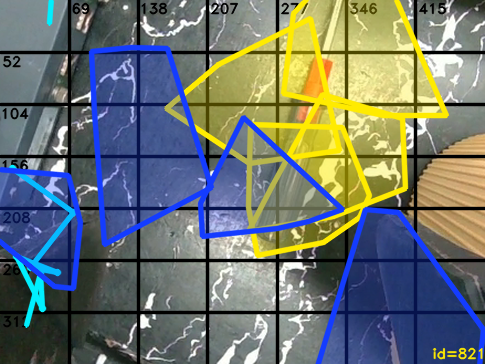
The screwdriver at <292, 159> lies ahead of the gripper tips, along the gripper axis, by 11.2 centimeters.
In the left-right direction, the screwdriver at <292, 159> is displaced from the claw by 2.6 centimeters right.
